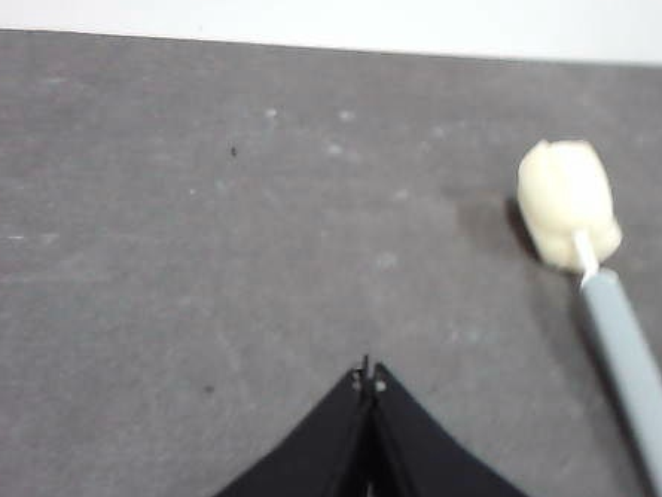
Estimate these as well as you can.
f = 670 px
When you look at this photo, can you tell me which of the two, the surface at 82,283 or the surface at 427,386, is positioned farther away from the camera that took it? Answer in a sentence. The surface at 82,283 is more distant.
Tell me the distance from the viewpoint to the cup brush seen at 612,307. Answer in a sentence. Its depth is about 32.9 cm.
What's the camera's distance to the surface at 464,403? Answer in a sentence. The depth is 29.9 cm.
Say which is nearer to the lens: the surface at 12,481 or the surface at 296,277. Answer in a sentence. The surface at 12,481 is in front.
